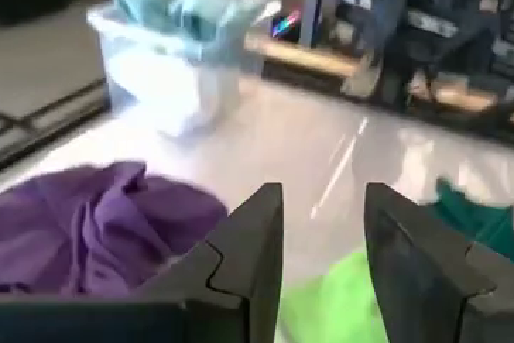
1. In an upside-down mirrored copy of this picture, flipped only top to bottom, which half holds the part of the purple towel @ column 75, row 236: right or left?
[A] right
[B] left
[B] left
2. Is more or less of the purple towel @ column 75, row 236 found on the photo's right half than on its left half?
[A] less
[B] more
[A] less
